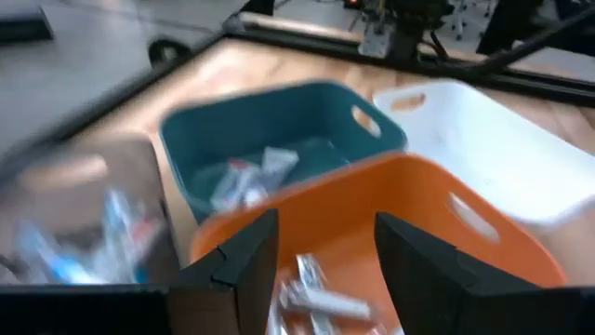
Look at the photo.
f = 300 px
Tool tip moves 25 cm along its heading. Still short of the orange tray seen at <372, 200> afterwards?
Nope
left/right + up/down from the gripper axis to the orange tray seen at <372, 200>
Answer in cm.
Right by 5.4 cm, down by 6.1 cm
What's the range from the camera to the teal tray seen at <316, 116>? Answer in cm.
Around 36.4 cm
